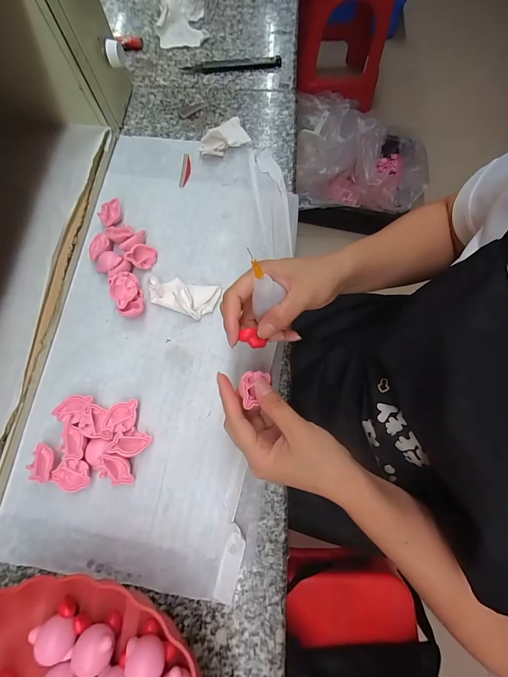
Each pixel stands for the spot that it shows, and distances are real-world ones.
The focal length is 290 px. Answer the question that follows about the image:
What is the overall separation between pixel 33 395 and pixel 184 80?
1.652ft

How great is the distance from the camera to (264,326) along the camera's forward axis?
9.08 inches

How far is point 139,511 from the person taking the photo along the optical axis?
271 millimetres

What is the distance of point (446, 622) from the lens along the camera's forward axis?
0.762ft

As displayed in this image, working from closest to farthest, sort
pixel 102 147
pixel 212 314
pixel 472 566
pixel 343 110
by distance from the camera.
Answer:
1. pixel 472 566
2. pixel 212 314
3. pixel 102 147
4. pixel 343 110

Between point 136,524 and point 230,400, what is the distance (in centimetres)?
15.6

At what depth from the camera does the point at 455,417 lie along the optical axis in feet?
0.66

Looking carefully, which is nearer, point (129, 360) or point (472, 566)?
point (472, 566)

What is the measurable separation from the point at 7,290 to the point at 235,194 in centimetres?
28.9

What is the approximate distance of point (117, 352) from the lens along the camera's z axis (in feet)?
1.04

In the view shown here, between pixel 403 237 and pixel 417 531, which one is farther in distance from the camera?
pixel 403 237

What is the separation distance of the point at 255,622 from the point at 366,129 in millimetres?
1568

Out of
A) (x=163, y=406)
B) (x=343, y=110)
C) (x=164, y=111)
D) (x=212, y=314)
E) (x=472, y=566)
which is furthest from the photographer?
(x=343, y=110)

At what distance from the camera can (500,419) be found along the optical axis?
0.601ft

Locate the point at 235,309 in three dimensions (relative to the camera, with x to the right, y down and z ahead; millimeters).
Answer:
(-15, -23, 228)

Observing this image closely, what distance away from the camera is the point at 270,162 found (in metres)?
0.39

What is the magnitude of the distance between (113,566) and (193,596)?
0.251 feet

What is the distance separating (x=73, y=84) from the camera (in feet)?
1.13

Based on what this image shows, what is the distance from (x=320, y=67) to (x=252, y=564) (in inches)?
84.82

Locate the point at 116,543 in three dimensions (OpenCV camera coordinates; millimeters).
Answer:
(-125, 187, 264)

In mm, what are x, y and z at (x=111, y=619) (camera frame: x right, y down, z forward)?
(-120, 236, 243)

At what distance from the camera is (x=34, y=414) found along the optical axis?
0.30 meters
